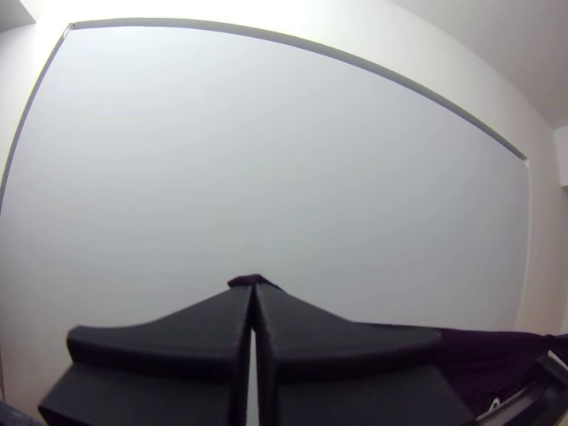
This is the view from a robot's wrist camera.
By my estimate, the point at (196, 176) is 20.0 in from the camera.
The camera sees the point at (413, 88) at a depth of 24.6 in.
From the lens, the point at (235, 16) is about 21.7 in away.
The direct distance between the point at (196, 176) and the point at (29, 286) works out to 19.9 in.
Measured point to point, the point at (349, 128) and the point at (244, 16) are 15.4 in apart.
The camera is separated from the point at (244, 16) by 21.8 in.
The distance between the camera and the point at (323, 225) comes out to 21.5 in.
